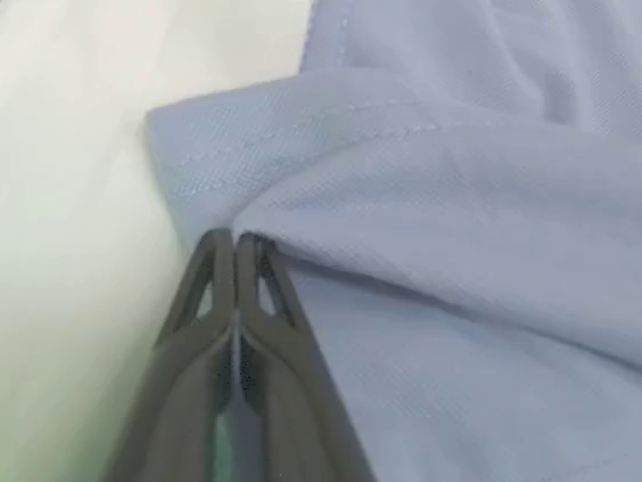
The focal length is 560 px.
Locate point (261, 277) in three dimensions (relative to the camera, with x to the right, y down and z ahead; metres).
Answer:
(-0.011, 0.006, 0.099)

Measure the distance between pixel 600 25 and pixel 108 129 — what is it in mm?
165

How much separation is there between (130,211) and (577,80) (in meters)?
0.140

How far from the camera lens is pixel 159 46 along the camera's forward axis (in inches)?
4.74

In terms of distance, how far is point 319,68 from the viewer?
0.413ft

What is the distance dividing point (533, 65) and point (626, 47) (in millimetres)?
45

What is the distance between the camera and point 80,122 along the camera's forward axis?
0.355ft

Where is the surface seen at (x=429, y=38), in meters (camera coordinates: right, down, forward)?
(0.029, -0.055, 0.155)

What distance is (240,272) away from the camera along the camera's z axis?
9.4 cm

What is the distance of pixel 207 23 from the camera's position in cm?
12.5

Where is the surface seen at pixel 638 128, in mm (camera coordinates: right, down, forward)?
(96, -35, 186)

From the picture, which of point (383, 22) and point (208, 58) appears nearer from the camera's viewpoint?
point (208, 58)

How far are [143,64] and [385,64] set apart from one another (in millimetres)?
62

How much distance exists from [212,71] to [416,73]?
0.055 meters

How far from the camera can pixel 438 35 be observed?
15.6 cm

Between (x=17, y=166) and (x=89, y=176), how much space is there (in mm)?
14

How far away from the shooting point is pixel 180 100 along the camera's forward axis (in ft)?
0.385

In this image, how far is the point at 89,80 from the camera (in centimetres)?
11.1

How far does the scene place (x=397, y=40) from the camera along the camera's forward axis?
14.9 cm
